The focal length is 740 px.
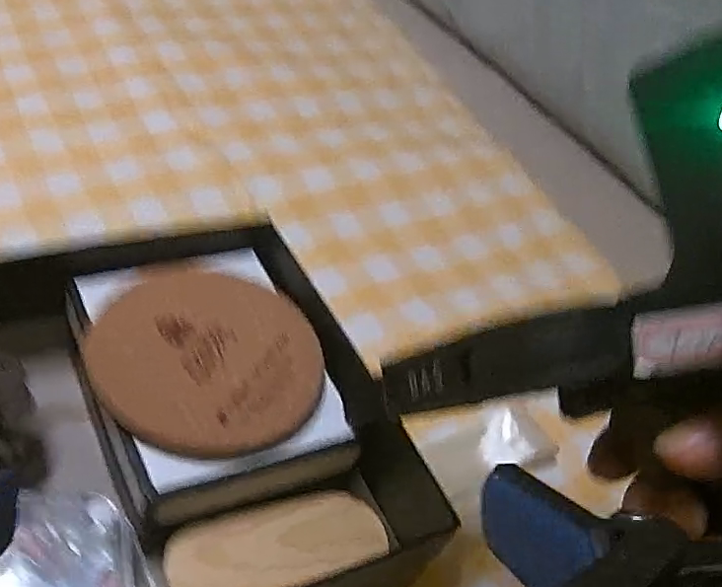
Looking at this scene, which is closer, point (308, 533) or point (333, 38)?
point (308, 533)

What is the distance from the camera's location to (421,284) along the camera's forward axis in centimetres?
43.8

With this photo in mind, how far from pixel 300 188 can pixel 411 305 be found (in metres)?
0.107

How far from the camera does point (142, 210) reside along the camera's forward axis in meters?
0.406

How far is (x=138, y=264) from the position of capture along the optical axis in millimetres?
318

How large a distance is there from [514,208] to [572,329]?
0.365 m

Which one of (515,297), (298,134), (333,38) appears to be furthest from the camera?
(333,38)

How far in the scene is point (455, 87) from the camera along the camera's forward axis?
629 mm

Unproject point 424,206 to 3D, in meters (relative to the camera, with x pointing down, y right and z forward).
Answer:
(-0.058, 0.043, 0.491)

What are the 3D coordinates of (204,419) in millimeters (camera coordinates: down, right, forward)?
(46, -57, 263)

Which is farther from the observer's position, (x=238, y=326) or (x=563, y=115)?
(x=563, y=115)

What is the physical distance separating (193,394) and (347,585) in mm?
91

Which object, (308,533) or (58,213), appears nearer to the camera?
(308,533)

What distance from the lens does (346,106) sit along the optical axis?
1.787ft

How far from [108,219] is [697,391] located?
32.7cm

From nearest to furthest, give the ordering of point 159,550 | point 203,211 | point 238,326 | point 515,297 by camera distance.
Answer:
point 159,550
point 238,326
point 203,211
point 515,297

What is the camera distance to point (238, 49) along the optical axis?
1.795ft

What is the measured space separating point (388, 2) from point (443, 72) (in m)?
0.122

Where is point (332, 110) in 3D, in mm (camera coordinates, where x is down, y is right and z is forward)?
(-134, -19, 533)

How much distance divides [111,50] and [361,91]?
19.5 centimetres

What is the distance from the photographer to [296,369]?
0.958 feet

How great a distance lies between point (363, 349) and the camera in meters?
0.387

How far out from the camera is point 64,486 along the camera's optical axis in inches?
11.08
